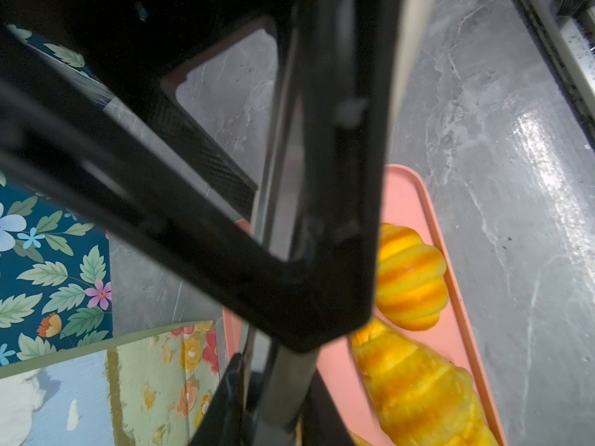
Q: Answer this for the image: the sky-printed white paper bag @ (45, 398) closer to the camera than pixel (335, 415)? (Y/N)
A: N
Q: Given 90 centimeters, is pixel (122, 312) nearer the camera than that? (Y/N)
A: Y
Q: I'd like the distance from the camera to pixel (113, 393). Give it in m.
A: 0.222 meters
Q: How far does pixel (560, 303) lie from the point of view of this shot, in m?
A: 0.209 meters
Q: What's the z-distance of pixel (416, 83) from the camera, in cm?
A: 26.9 centimeters
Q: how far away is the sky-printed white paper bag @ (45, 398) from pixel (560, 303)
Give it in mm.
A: 408 millimeters
